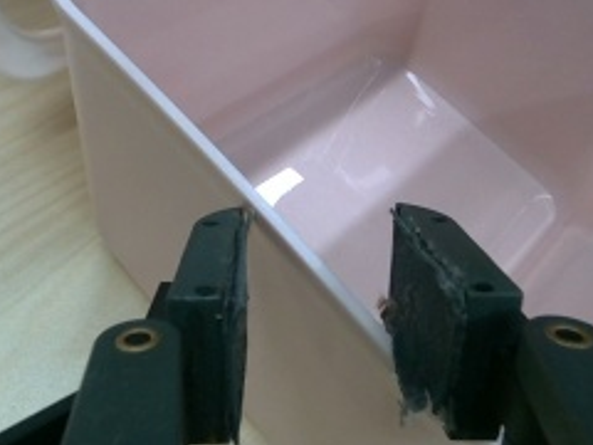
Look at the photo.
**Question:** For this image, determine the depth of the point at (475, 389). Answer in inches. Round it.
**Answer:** The camera is 3 inches from the point at (475, 389).

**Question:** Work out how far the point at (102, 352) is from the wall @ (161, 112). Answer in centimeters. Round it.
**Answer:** About 6 centimeters.

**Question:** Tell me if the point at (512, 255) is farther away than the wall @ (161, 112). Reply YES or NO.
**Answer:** YES

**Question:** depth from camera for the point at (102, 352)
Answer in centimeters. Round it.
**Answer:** Depth: 7 centimeters.

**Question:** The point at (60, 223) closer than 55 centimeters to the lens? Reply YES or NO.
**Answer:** YES

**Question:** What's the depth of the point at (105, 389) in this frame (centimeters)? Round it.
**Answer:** About 6 centimeters from the camera.

